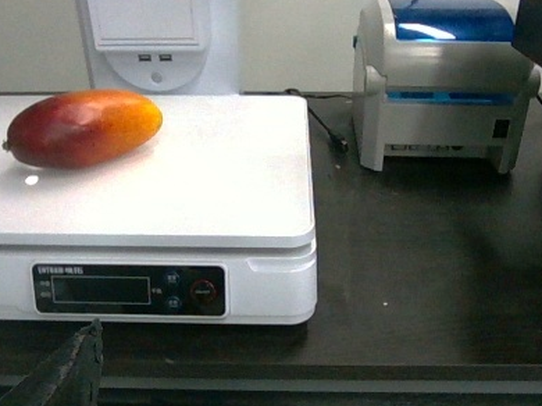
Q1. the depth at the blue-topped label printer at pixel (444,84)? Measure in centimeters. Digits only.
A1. 58.7

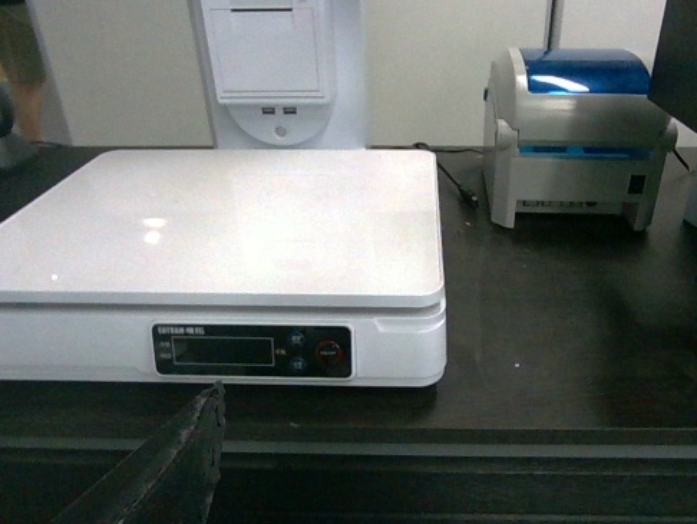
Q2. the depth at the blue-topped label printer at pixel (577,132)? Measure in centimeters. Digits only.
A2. 56.7

